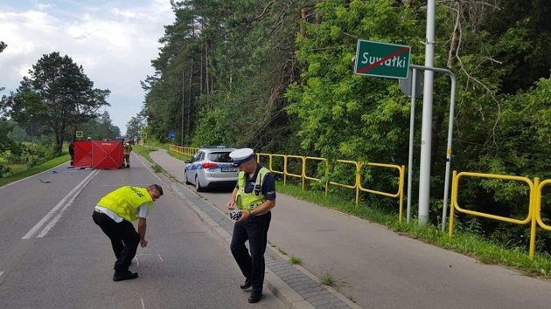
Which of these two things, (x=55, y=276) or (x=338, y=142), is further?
(x=338, y=142)

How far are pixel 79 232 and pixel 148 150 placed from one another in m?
60.7

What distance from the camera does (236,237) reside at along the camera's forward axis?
15.6 feet

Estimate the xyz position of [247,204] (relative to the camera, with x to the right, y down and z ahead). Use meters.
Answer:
(-0.29, 0.52, 4.51)

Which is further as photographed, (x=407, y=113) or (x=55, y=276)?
(x=407, y=113)

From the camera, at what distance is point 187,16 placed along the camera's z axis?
5084 centimetres

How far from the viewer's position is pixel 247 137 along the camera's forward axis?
2158cm

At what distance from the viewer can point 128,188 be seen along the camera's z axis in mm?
5586

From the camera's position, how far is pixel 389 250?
653 cm

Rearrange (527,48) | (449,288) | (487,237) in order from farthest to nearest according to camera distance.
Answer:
(527,48) > (487,237) > (449,288)

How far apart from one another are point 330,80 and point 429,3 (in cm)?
340

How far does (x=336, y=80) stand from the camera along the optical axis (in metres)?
10.8

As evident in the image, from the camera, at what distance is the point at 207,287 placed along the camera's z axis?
5.26 m

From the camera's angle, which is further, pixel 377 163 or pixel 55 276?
pixel 377 163

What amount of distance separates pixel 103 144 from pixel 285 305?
2606 centimetres

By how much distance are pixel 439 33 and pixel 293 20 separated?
308 inches

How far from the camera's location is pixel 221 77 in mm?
45656

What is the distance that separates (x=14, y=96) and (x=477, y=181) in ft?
107

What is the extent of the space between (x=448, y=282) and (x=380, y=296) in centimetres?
99

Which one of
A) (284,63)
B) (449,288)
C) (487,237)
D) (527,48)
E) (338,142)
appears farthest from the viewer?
(284,63)

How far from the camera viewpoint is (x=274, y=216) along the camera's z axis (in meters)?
9.70

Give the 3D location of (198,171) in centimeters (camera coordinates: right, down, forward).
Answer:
(-264, 58, 1496)

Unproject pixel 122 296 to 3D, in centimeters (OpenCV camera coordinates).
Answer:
(-173, 161, 495)
